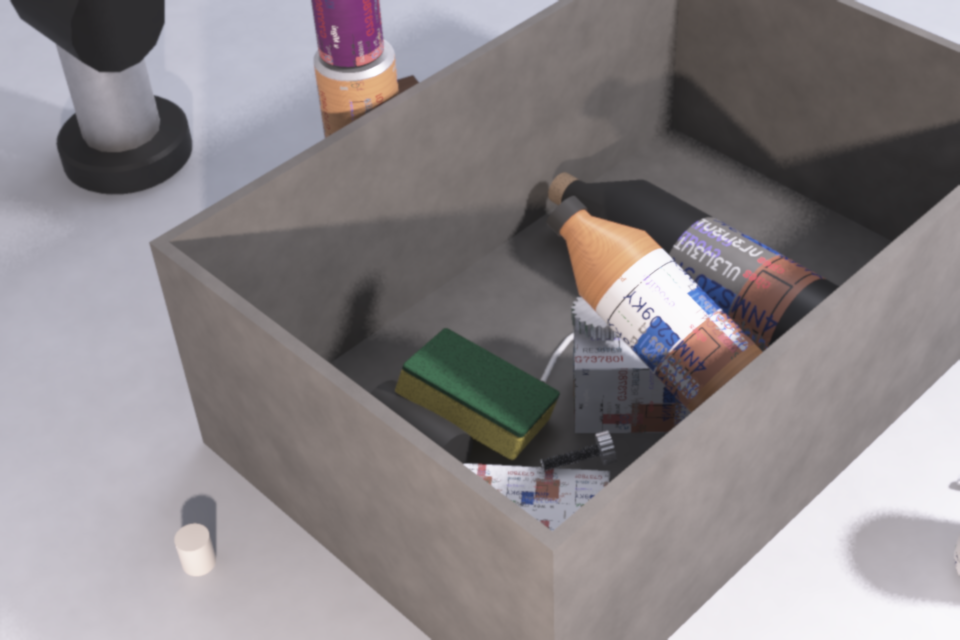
What's the distance to the bolt near x=589, y=452 from the camera position?
Answer:
1053mm from the camera.
What's the distance to the cylinder near x=195, y=549 from the camera position?
Answer:
1067mm from the camera.
What's the distance to the sponge near x=477, y=392 from the camera position?
Answer:
1132mm from the camera.
What's the distance to the bottle near x=653, y=305 from the camera position?
Answer:
1024mm from the camera.
